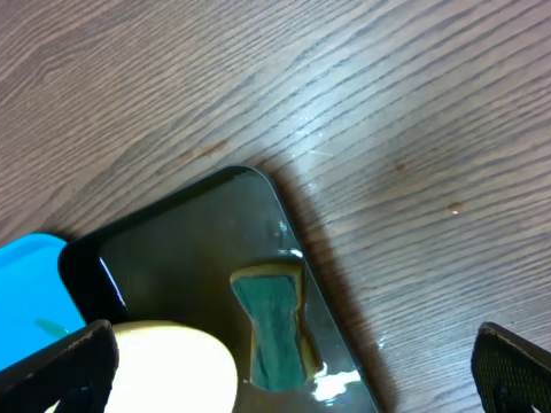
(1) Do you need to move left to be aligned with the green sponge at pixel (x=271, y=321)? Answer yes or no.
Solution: Yes
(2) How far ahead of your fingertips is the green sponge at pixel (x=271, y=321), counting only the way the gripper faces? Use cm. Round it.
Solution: 14 cm
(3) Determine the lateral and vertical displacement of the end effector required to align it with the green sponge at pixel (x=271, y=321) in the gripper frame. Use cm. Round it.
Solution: Left 2 cm, then down 12 cm
